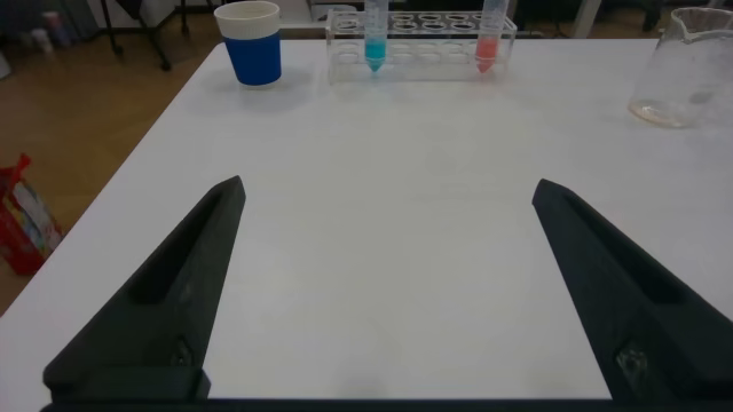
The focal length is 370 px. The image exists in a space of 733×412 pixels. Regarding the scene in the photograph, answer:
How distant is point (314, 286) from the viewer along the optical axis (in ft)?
0.877

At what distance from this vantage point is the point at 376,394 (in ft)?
0.703

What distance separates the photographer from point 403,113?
1.457 ft

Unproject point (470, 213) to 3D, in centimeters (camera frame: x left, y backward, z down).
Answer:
(-9.5, -32.1, 0.8)

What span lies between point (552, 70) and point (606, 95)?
8.8 centimetres

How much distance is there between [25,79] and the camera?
219.3 cm

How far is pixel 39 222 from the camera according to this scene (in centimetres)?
110.4

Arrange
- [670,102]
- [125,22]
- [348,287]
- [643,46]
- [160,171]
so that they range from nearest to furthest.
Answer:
1. [348,287]
2. [160,171]
3. [670,102]
4. [643,46]
5. [125,22]

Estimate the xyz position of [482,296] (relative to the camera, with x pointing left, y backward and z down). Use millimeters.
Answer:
(-87, -261, 65)

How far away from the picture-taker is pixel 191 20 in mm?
2967

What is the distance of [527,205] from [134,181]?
1.209ft

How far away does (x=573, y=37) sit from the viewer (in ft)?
5.738

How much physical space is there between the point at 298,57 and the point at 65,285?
429 millimetres

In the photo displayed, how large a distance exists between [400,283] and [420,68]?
359 mm

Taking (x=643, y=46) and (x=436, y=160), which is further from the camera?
(x=643, y=46)

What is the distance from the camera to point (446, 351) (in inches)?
9.13

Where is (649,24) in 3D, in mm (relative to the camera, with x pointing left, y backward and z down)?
(-2128, -2689, -1324)

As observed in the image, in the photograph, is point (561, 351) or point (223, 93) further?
point (223, 93)

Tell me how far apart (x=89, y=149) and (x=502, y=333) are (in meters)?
1.958

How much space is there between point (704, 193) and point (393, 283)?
0.309m

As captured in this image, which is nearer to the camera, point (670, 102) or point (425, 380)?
point (425, 380)

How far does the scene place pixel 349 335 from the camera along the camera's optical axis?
24.1cm

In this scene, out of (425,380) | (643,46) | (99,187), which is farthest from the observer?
(99,187)
